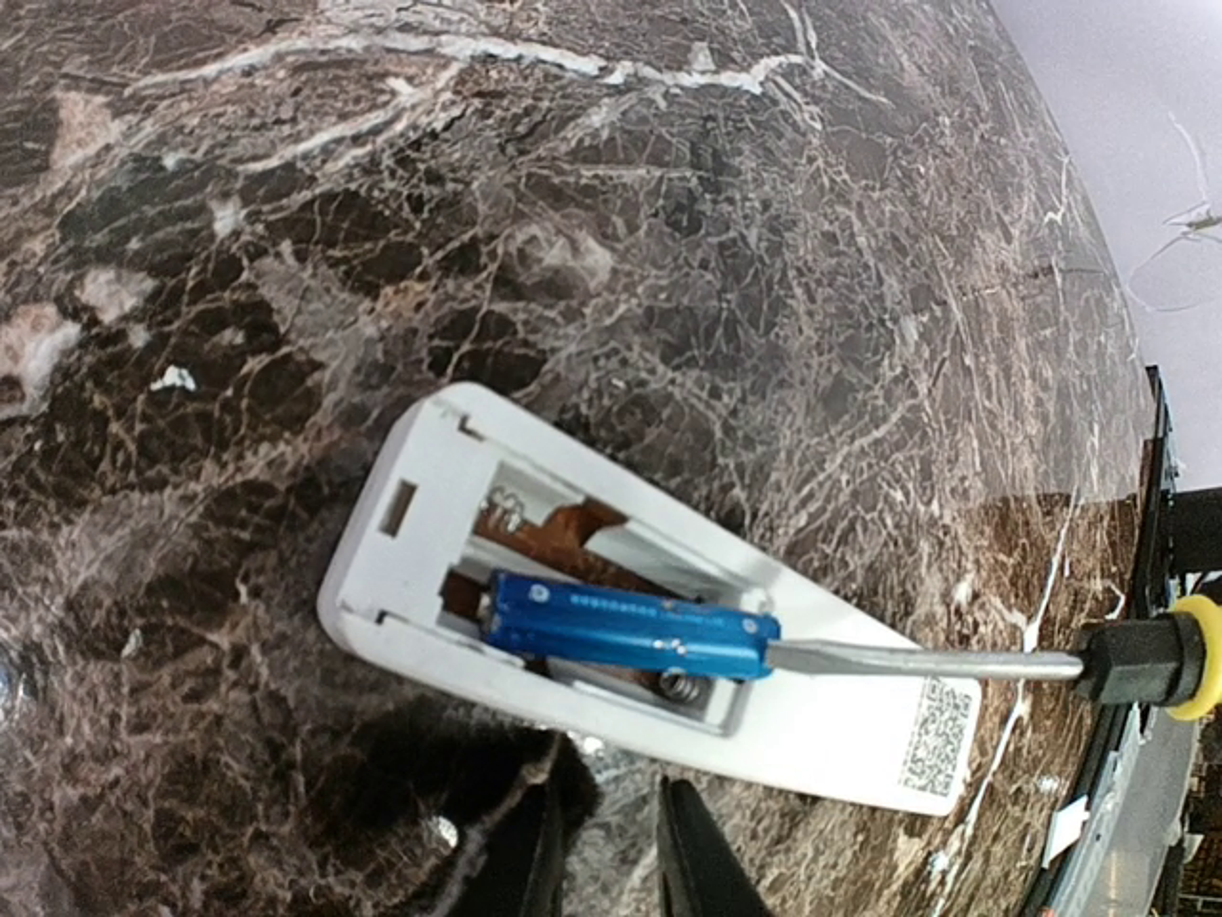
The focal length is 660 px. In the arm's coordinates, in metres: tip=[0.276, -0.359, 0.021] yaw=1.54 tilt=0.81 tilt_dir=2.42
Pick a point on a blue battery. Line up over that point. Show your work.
Blue battery: at (545, 619)
Where the gripper would land: (610, 807)
Gap right in the picture: about -0.018 m
Gap up in the picture: about 0.031 m
Picture right, in the arm's axes = (cos(yaw), sin(yaw)) = (cos(1.54), sin(1.54)) = (0.031, 1.000)
Picture up, in the arm's axes = (-sin(yaw), cos(yaw)) = (-1.000, 0.031)
Move = gap right * picture right + gap up * picture up = -0.018 * (0.031, 1.000) + 0.031 * (-1.000, 0.031) = (-0.032, -0.017) m
New position = tip + move = (0.276, -0.359) + (-0.032, -0.017) = (0.244, -0.376) m
Length of the move = sqrt((-0.032)^2 + (-0.017)^2) = 0.036 m
Lined up before moving (within 0.02 m)? 0.036 >= 0.02, so no
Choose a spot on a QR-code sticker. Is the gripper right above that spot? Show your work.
QR-code sticker: at (944, 715)
Where the gripper would land: (610, 807)
Gap right in the picture: about 0.080 m
Gap up in the picture: about 0.001 m
Picture right, in the arm's axes = (cos(yaw), sin(yaw)) = (cos(1.54), sin(1.54)) = (0.031, 1.000)
Picture up, in the arm's axes = (-sin(yaw), cos(yaw)) = (-1.000, 0.031)
Move = gap right * picture right + gap up * picture up = 0.080 * (0.031, 1.000) + 0.001 * (-1.000, 0.031) = (0.001, 0.080) m
New position = tip + move = (0.276, -0.359) + (0.001, 0.080) = (0.277, -0.279) m
Length of the move = sqrt(0.001^2 + 0.080^2) = 0.080 m
Lined up (within 0.02 m)? 0.080 >= 0.02, so no
